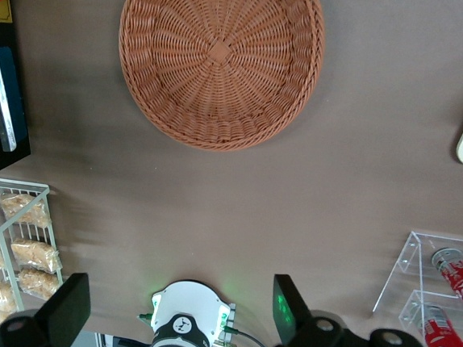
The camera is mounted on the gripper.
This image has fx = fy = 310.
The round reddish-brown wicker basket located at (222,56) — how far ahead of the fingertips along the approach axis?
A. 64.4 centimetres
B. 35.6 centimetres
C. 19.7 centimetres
B
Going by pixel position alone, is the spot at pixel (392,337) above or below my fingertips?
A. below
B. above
A
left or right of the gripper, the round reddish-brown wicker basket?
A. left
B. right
B
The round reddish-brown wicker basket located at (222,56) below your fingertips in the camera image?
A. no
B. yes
A
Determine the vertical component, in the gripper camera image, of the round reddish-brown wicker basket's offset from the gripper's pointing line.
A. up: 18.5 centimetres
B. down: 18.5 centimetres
A
